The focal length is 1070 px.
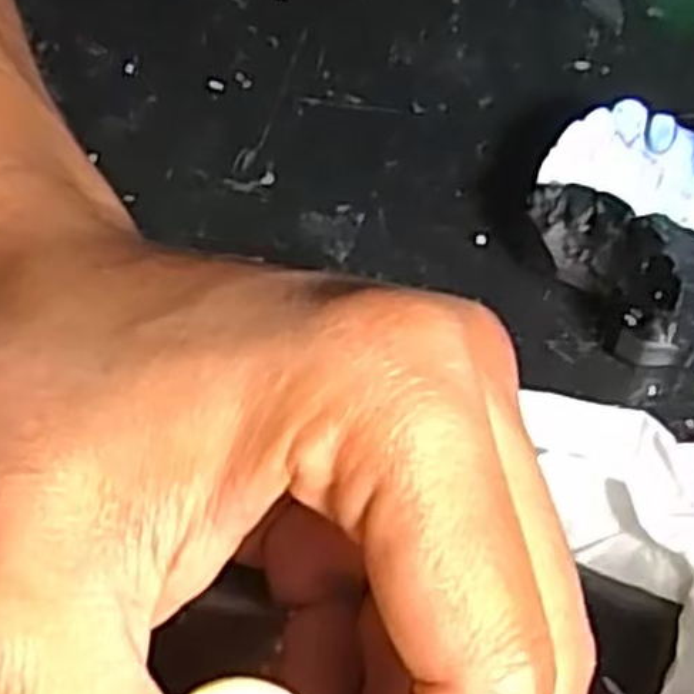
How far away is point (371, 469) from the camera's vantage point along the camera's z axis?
0.138 m

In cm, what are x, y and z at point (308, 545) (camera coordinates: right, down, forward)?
(-0.6, 3.4, 18.5)

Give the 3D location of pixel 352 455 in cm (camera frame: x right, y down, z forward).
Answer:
(0.1, 1.4, 13.9)

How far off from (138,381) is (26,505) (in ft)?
0.069

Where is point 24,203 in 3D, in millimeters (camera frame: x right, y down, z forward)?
(-52, -23, 183)

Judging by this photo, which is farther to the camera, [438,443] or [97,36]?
[97,36]

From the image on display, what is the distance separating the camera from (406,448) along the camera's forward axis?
0.448 ft

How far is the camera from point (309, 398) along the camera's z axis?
141mm

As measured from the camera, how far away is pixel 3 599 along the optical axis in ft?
0.458

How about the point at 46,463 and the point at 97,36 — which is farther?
the point at 97,36

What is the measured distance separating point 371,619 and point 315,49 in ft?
0.511

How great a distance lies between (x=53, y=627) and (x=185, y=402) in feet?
0.106

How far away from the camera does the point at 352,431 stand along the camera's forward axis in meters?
0.139

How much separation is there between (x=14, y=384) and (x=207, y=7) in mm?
164

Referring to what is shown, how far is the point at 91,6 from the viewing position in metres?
0.288

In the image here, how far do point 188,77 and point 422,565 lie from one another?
0.176 meters

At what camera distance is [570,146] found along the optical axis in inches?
9.51

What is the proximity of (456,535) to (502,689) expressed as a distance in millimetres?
20

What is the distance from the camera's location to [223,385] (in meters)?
0.145

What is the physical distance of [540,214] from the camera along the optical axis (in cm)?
22.9
